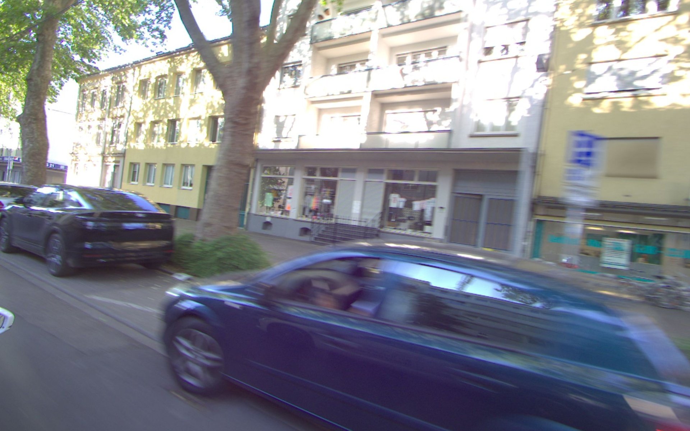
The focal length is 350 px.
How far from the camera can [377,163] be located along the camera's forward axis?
1756cm

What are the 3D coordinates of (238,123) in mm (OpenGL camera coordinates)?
(-2399, 2177, -7863)

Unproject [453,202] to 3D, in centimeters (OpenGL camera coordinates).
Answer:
(476, 98, -1576)

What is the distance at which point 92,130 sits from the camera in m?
35.8

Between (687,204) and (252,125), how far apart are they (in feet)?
45.0

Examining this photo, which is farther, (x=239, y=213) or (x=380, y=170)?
(x=380, y=170)

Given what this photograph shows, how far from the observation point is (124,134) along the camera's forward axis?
3187cm

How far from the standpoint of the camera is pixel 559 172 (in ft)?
44.3

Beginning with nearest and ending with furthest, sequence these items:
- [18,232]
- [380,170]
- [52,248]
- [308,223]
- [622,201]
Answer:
[52,248] < [18,232] < [622,201] < [380,170] < [308,223]

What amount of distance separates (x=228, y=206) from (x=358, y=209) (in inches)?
418

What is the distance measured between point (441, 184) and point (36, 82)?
16827mm

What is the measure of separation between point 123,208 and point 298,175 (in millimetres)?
14214

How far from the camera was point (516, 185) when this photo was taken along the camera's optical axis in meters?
14.4

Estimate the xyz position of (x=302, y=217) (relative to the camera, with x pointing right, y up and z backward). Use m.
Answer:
(-2.57, 0.43, -20.61)

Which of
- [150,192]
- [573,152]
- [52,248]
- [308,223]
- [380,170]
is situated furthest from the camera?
[150,192]

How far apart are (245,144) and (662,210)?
41.4 ft

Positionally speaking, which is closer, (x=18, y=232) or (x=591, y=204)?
(x=591, y=204)

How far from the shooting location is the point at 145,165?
2966 centimetres

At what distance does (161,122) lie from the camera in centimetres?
2866

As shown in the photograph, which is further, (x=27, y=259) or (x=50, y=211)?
(x=27, y=259)

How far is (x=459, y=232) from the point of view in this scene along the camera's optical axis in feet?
51.5

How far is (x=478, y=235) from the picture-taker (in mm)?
15363

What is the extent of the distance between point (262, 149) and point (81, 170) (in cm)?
2647
